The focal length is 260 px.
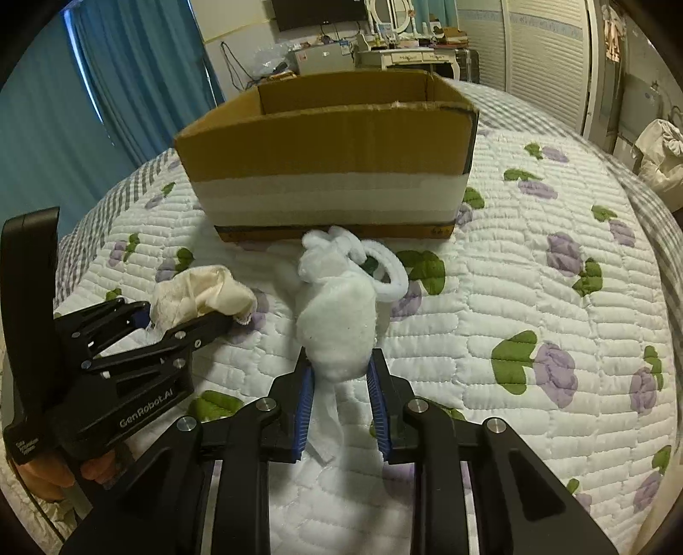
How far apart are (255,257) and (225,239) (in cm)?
4.2

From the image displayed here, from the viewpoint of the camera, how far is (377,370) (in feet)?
0.320

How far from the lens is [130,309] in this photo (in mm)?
142

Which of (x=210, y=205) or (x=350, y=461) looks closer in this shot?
(x=350, y=461)

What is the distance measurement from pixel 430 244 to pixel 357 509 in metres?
0.180

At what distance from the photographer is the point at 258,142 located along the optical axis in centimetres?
14.2

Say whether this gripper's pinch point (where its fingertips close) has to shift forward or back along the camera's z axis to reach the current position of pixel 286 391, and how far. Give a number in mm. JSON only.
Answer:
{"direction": "back", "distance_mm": 44}

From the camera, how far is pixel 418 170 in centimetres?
15.1

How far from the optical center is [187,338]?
0.424 ft

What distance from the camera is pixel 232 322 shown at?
6.90 inches

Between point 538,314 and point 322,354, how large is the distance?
14.4 centimetres

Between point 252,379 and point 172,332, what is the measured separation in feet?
0.189

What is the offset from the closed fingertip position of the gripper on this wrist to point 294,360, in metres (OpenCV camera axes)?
(-0.029, 0.009, 0.027)

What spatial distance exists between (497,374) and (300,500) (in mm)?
122

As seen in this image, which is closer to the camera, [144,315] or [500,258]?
[144,315]

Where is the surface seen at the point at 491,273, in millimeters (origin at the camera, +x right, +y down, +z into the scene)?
(106, -10, 164)

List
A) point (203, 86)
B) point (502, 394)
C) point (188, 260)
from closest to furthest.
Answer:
point (502, 394)
point (188, 260)
point (203, 86)

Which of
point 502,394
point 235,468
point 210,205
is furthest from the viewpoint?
point 210,205

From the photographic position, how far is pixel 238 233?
0.712 ft

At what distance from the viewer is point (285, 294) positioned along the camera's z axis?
0.187 meters

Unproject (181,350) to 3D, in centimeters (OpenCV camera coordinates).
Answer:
(-8.7, 3.5, 12.1)

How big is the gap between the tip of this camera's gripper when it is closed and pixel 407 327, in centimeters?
5.0

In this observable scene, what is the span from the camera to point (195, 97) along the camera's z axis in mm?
1403

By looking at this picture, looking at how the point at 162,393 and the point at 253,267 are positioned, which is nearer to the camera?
the point at 162,393

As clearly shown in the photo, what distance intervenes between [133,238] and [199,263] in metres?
0.163

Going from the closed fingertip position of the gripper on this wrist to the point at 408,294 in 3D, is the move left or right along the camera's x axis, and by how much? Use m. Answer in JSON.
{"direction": "right", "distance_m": 0.044}

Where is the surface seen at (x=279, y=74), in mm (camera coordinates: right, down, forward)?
(-392, -1363, 1253)
